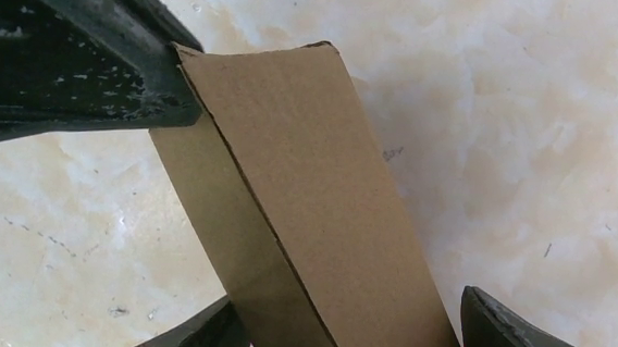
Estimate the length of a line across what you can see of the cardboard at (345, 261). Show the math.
Real size ~ 5.0 cm
Endpoints: (237, 308), (413, 233)
Size in pixels = sqrt((413 - 237)**2 + (308 - 233)**2) = 191 px
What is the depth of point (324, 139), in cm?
10.6
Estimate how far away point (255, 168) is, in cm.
9.2
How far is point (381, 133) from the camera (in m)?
0.214
